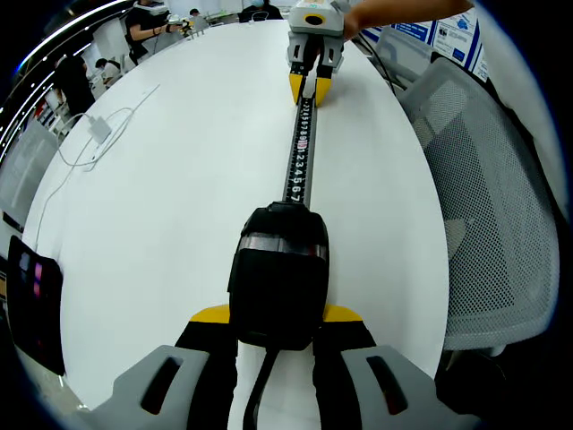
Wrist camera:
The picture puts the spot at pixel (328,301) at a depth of 14.7 cm.
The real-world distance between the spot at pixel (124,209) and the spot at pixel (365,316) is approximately 30.0 cm.
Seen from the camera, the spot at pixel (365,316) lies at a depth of 14.0 cm.
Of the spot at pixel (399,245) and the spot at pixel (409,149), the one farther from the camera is the spot at pixel (409,149).
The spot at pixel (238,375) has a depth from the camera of 11.7 cm.
